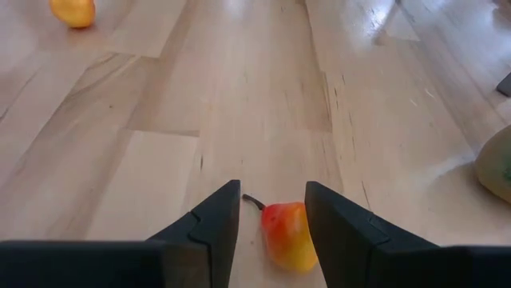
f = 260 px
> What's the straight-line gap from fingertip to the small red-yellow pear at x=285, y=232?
20mm
